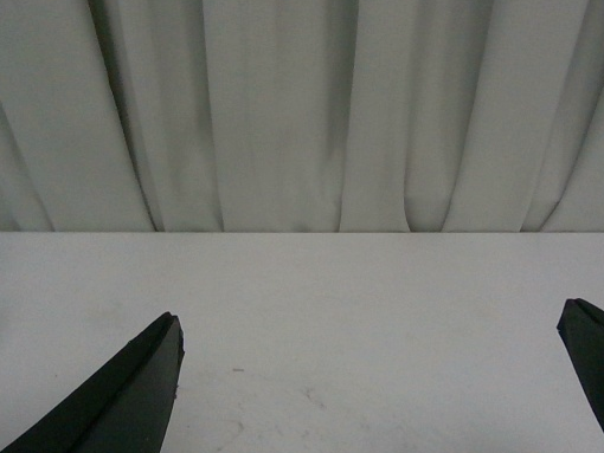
Q1. 0.3 meters: is the pale pleated curtain at pixel 289,73 farther than that from the camera?
A1. yes

Q2. I'd like to know which is nearer the camera: the spot at pixel 514,266 or the spot at pixel 489,439.
A2. It looks like the spot at pixel 489,439 is nearer.

Q3. What's the distance to the spot at pixel 596,179 from the camera position? (Unit: m)
A3. Roughly 0.515 meters from the viewpoint.

Q4. What's the distance to the spot at pixel 164,371 from the camera position? (Unit: m)
A4. I'd say 0.091 meters.

Q5. So how far is the spot at pixel 596,179 from the pale pleated curtain at pixel 289,73? (Unit: m)
A5. About 0.360 meters.

Q6. Which of the spot at pixel 540,220 and the spot at pixel 563,41 is the camera farther from?
A6. The spot at pixel 540,220 lies farther out.

Q7. What's the camera depth reading for the spot at pixel 466,327? (Unit: m)
A7. Roughly 0.456 meters.

